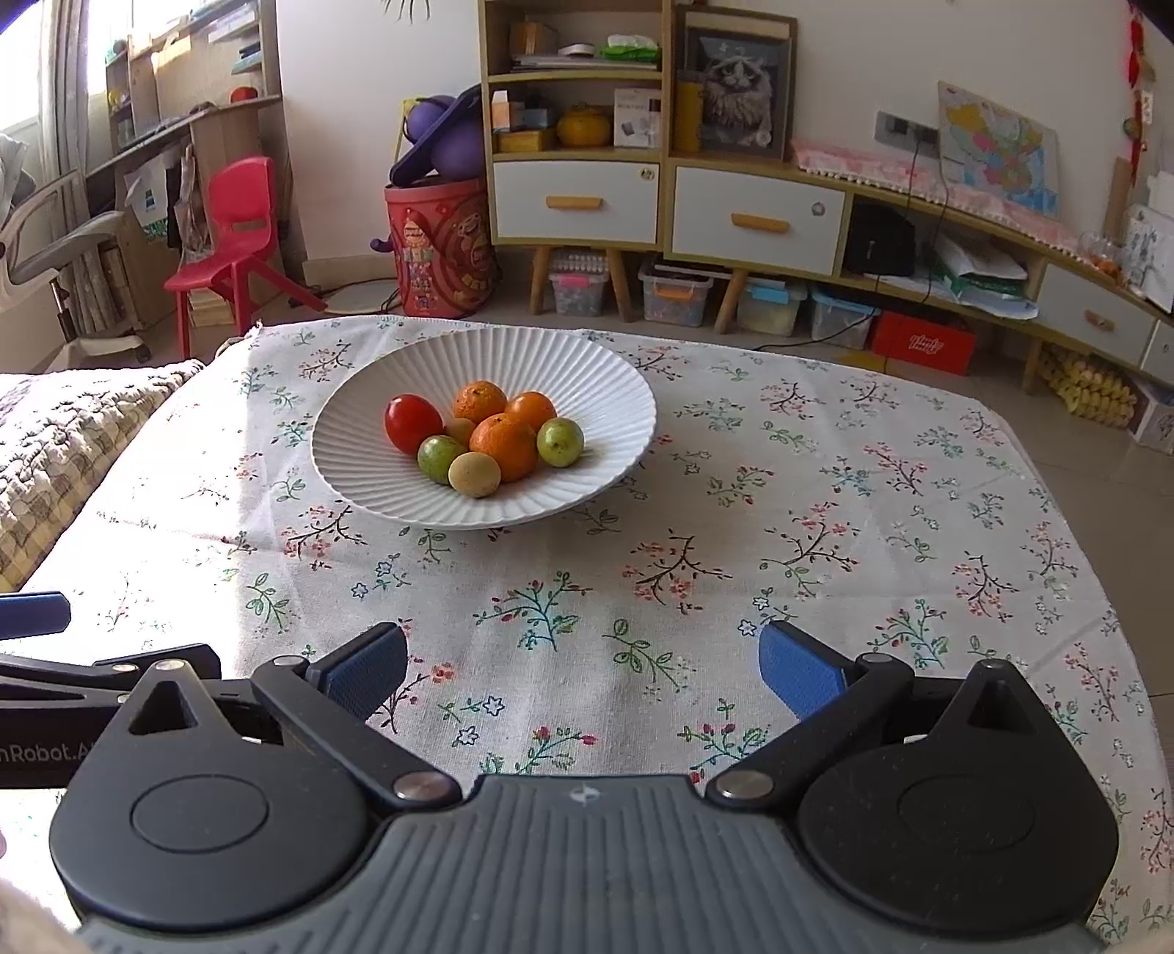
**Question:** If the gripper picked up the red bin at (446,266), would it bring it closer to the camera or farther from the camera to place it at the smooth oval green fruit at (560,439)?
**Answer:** Closer

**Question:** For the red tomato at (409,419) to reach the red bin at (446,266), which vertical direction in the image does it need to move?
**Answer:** Up

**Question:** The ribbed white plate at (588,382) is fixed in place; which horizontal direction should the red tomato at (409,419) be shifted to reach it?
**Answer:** Right

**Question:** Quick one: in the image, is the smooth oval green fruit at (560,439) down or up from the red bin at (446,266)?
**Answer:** Down

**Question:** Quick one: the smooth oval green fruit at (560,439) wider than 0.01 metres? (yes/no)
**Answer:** Yes

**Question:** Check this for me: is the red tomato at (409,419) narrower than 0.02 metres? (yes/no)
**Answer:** No

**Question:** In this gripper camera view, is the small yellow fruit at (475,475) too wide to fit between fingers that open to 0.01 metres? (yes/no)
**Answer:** Yes

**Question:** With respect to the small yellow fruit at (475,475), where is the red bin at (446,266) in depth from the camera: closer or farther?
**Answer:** Farther

